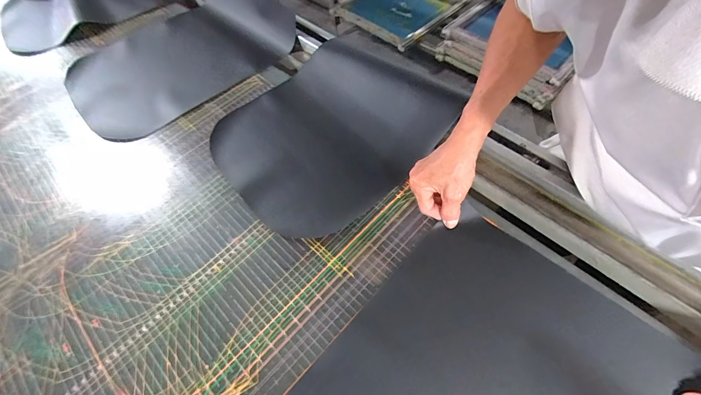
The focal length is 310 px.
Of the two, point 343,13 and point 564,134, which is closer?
point 564,134

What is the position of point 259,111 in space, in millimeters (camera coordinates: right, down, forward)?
(-168, -160, 582)

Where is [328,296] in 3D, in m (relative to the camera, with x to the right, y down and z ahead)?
(-0.029, 0.129, 0.412)

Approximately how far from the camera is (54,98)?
2.094ft

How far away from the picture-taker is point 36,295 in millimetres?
430

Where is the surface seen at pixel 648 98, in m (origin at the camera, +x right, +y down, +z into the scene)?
(0.199, -0.066, 0.209)

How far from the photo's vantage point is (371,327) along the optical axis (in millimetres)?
392

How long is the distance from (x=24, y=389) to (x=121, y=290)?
0.138 m

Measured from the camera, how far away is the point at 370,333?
1.276 ft

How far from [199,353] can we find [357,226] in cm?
25.5

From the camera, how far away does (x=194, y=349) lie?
387 millimetres

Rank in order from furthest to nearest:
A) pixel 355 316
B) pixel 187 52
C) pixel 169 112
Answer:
pixel 187 52 → pixel 169 112 → pixel 355 316

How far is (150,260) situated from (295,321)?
0.768ft

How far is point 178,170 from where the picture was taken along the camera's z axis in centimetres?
52.9

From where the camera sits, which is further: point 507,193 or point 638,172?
point 507,193

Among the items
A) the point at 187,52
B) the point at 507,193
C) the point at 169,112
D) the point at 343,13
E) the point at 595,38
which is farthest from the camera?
the point at 343,13

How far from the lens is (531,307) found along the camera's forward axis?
1.286 ft

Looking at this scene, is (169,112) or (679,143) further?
(169,112)

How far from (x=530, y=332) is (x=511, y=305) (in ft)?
0.114

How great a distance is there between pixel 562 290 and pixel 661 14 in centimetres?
32.0

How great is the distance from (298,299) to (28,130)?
2.049 ft

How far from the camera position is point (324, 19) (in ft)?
5.851

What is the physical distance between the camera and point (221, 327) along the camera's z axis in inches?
15.68
